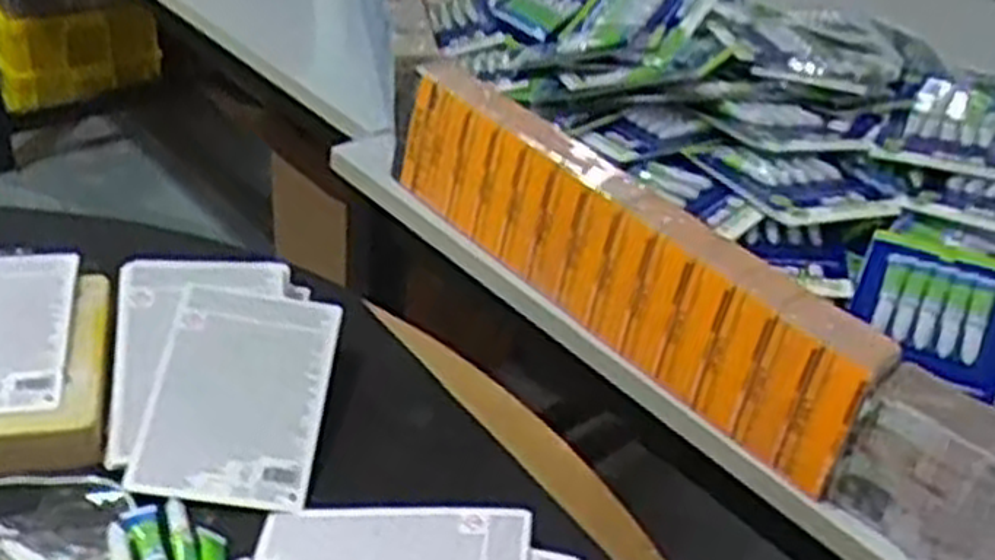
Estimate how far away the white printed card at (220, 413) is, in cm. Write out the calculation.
Endpoints: (253, 295), (211, 502)
True span ~ 14.7 cm
Span in pixels = sqrt((253 - 211)**2 + (502 - 295)**2) = 211 px
Focal length ~ 1050 px
Depth = focal length * true span / span in pixels = 1050 * 14.7 / 211 = 73.2 cm
